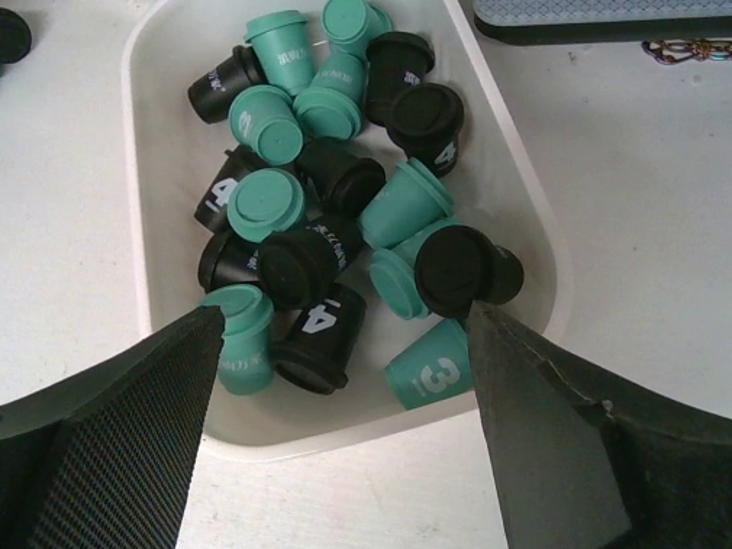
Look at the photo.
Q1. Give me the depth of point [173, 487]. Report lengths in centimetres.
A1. approximately 11.2 cm

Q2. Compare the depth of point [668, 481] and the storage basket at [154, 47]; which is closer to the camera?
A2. point [668, 481]

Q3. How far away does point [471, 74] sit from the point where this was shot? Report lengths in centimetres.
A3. approximately 23.8 cm

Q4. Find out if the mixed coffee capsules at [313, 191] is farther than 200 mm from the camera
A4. yes

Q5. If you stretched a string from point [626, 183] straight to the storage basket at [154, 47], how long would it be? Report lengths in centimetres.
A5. approximately 24.5 cm

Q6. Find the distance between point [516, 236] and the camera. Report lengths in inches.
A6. approximately 9.4 in

